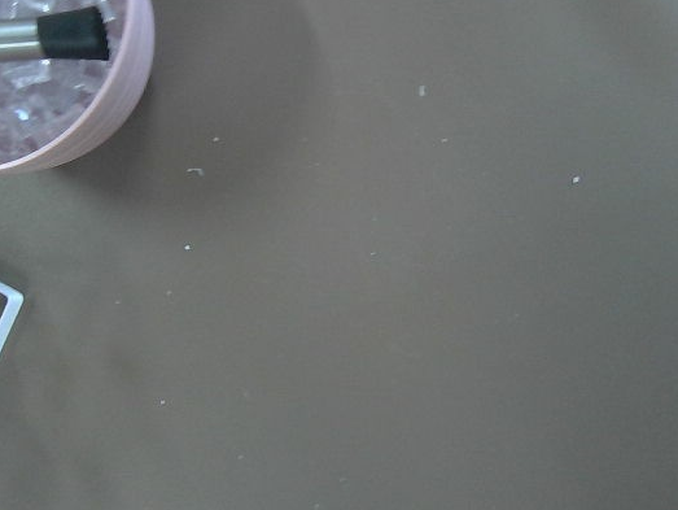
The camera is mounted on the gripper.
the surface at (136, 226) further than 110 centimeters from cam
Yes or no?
No.
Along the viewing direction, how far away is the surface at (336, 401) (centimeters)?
40.1 centimeters.
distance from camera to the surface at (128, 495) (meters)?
0.419 meters.
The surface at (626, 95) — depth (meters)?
0.385 meters.
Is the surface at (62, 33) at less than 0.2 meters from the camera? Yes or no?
No.
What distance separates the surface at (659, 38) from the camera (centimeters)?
38.4 centimeters.
